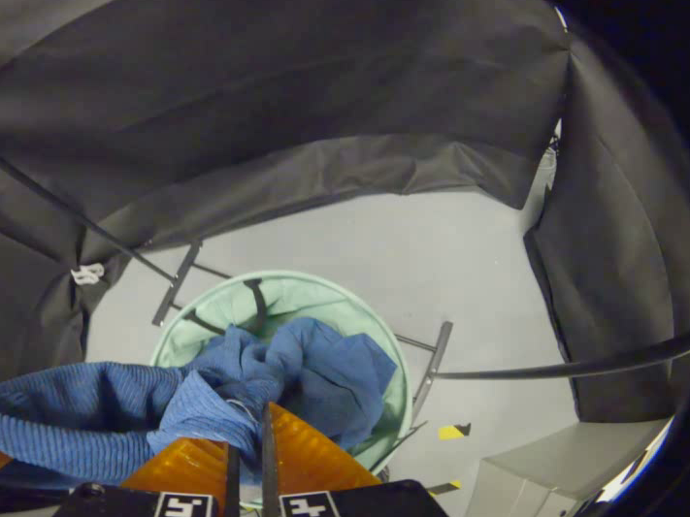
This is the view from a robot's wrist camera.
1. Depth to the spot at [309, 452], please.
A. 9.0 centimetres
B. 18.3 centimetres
A
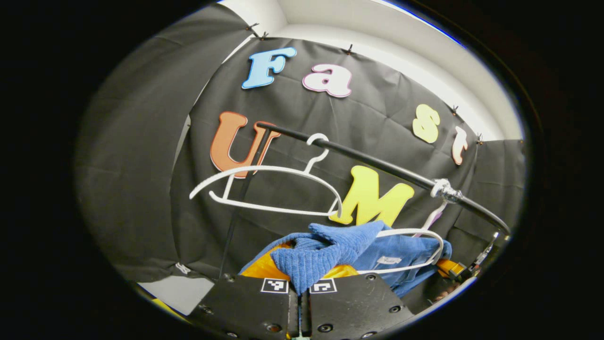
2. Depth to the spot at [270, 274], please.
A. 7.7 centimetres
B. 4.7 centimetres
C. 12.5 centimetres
A
